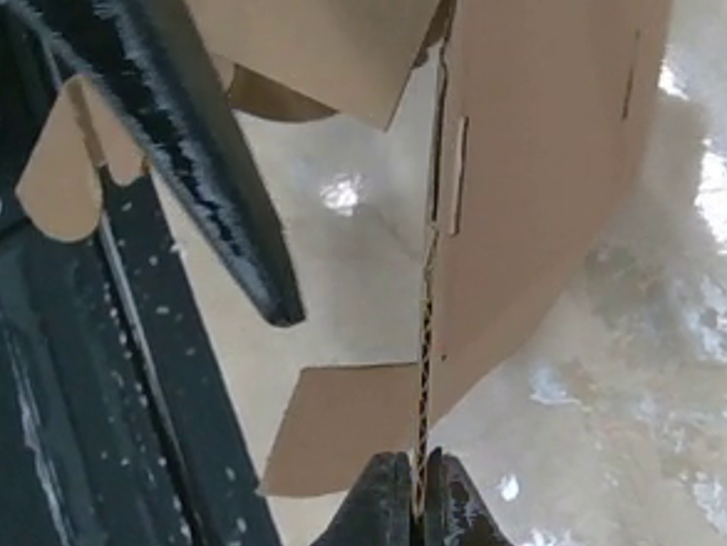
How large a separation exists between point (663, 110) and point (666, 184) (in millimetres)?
34

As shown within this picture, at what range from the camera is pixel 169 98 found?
0.108m

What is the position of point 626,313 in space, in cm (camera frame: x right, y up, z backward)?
(11.2, -1.8, -40.9)

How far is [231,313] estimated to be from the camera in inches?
18.72

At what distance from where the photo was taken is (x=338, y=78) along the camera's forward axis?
7.38 inches

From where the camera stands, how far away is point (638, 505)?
389 millimetres

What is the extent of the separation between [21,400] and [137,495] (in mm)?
82

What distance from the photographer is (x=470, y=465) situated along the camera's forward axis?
0.418 meters

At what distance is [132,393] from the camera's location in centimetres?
48.2

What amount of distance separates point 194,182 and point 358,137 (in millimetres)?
363

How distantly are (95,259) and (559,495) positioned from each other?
26.2 centimetres

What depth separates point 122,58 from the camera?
105 mm

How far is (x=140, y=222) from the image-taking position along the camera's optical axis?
50.6 centimetres

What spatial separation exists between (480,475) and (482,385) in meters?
0.039

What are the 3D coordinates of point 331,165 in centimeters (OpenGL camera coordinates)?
(-1.5, 5.1, -47.4)

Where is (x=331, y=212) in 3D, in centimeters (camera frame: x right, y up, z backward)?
(-1.5, 2.8, -46.9)

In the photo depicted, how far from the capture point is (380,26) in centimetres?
18.2
